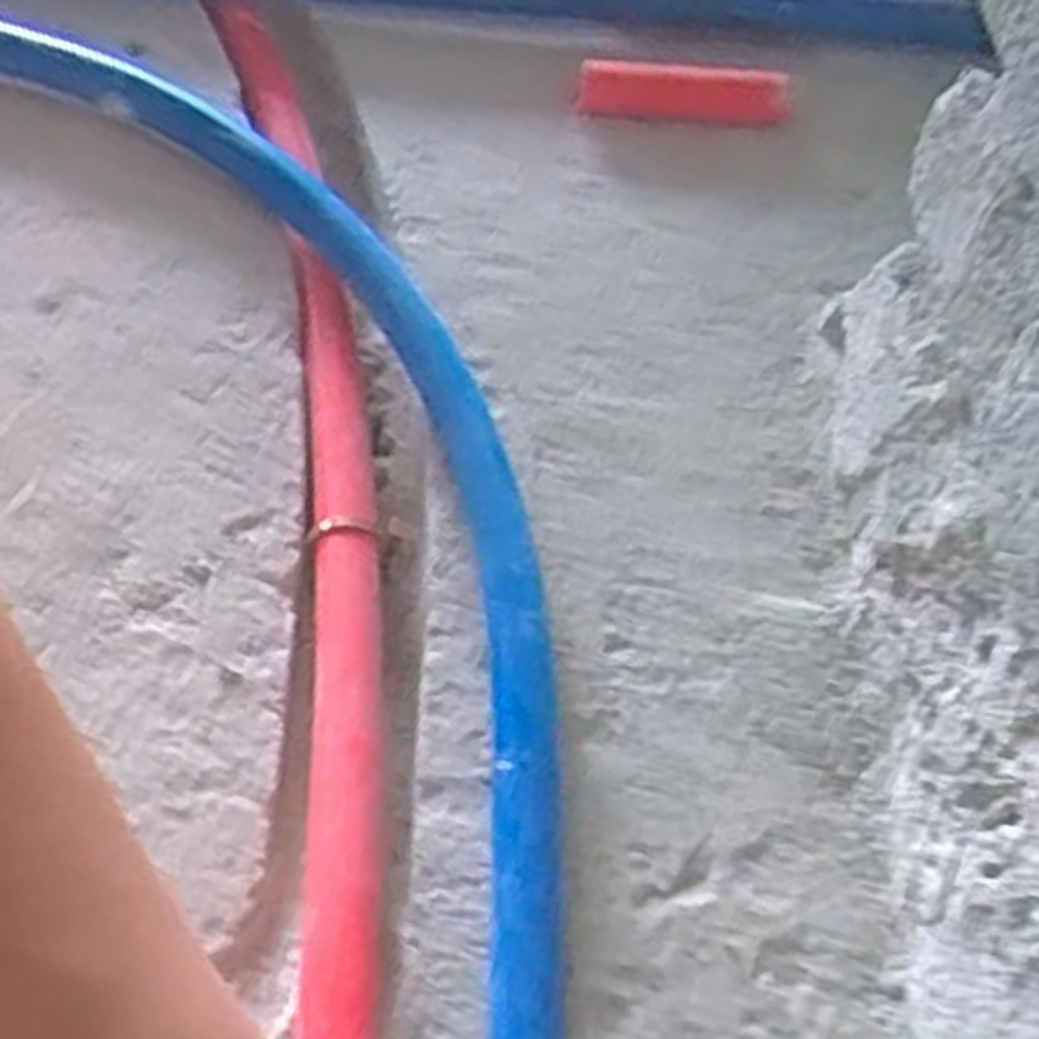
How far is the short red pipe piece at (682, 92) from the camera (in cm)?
56.8
